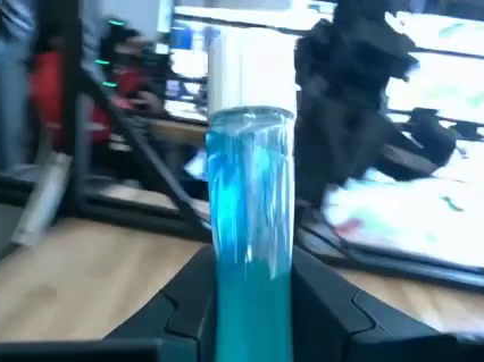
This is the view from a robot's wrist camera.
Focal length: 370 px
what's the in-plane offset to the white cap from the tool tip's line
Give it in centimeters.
left 0.2, up 5.3
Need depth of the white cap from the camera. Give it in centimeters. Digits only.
8.7
